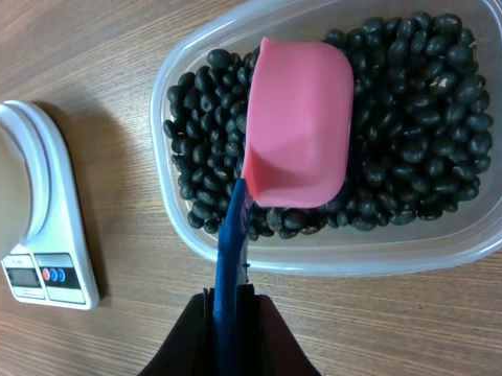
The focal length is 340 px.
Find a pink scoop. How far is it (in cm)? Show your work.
Pixel: (300, 103)
Endpoints: (291, 206), (305, 42)
Size in the image = sqrt((305 - 291)^2 + (206 - 42)^2) = 165 px
Real size ≈ 6.4 cm
Depth = focal length * real size / size in the image = 340 * 6.4 / 165 = 13.2 cm
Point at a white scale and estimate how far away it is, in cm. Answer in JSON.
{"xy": [46, 266], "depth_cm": 35.0}
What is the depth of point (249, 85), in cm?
16.1
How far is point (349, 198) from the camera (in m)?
0.160
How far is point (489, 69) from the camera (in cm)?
13.0
